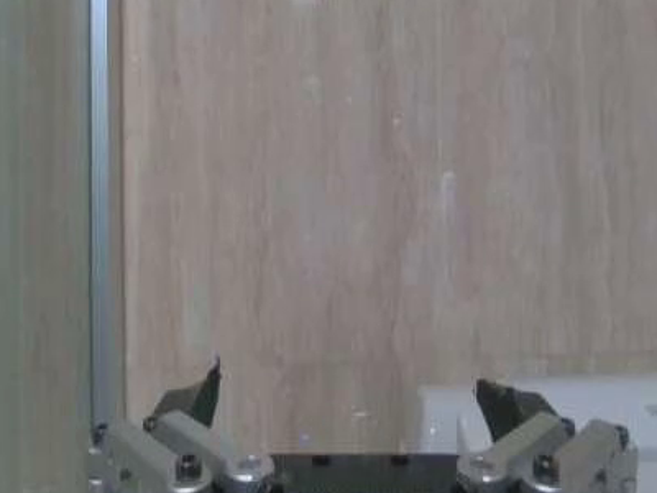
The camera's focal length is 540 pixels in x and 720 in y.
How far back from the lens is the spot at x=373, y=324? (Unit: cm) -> 71.6 cm
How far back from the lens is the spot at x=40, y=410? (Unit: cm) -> 63.5 cm
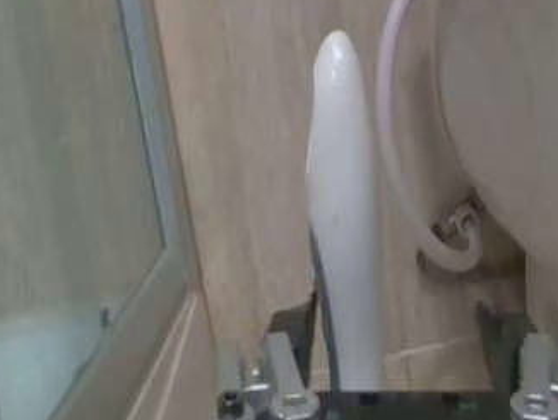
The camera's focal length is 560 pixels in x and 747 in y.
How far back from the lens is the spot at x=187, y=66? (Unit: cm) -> 70.2 cm
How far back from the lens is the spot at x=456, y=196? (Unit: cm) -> 71.3 cm
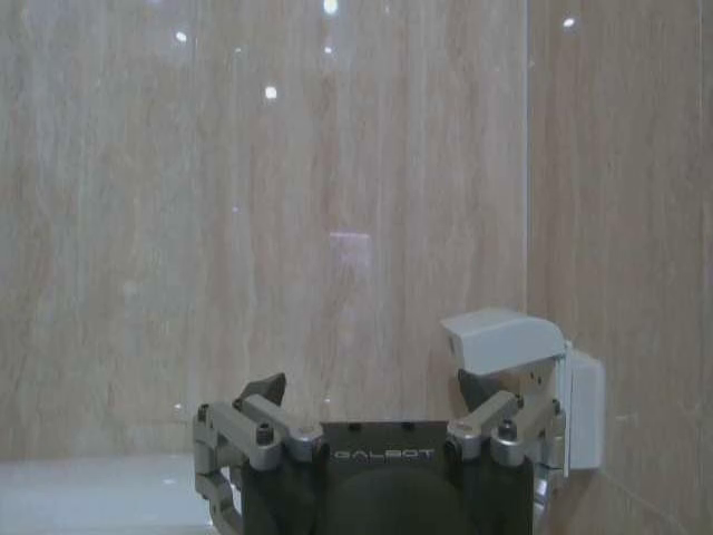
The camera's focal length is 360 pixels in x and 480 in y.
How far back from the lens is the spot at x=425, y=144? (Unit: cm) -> 50.2 cm
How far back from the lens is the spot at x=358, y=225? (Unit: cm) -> 49.0 cm
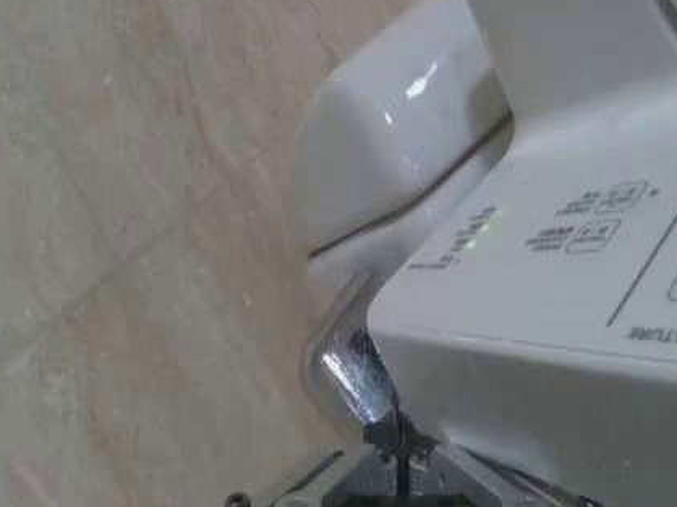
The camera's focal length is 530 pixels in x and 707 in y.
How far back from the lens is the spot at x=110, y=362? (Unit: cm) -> 33.7 cm
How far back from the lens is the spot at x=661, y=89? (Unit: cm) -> 14.4 cm
